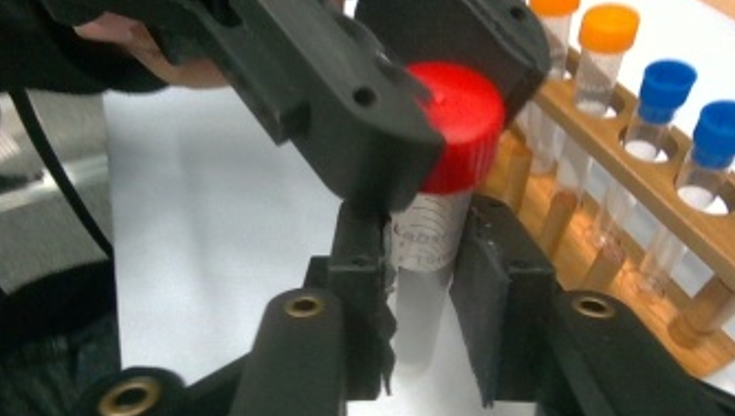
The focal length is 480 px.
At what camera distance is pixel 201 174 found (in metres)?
0.322

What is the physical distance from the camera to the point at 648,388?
0.051 m

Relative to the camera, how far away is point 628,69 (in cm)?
36.0

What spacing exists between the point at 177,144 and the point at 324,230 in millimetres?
139

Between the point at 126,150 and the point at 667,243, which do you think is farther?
the point at 126,150

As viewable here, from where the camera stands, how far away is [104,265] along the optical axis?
41.5cm

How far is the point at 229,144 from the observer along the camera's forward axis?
0.339m

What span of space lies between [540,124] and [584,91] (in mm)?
47

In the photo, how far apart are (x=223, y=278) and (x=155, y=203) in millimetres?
80

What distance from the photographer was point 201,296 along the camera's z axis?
26.4 centimetres

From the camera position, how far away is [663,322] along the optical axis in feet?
0.722

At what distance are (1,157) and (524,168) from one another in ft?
5.168

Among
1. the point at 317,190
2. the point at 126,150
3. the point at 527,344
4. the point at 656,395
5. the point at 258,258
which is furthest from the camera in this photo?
the point at 126,150

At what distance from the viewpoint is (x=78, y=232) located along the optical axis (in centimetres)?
115.9

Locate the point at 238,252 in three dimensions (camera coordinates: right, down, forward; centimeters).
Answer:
(-7.5, 2.6, 28.0)

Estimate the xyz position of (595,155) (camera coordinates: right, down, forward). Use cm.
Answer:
(9.7, -2.3, 20.2)

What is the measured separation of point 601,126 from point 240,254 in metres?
0.200

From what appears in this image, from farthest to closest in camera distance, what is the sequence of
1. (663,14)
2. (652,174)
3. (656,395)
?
(663,14) → (652,174) → (656,395)

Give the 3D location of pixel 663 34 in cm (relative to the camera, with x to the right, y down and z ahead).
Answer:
(24.1, -14.2, 38.4)

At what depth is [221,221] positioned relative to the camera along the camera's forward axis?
296mm

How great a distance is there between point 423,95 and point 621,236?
0.713ft

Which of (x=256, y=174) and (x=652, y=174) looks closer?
(x=652, y=174)

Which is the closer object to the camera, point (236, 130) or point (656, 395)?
point (656, 395)
